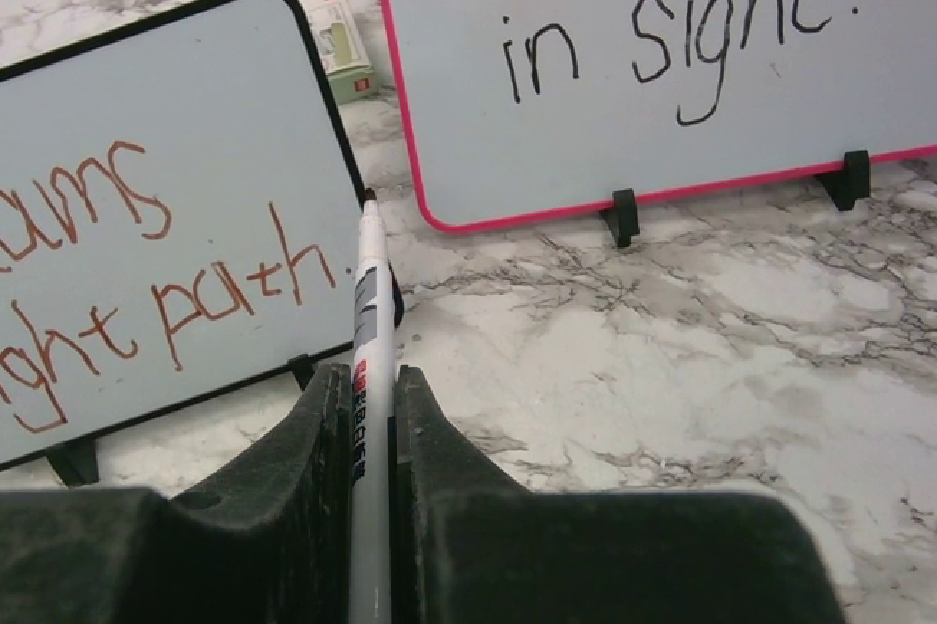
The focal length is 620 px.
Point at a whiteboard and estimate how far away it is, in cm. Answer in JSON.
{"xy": [52, 302], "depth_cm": 34.8}
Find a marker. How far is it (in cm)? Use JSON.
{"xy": [377, 351], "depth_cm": 14.3}
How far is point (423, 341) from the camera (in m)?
0.412
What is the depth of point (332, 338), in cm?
38.3
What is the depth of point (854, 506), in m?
0.332
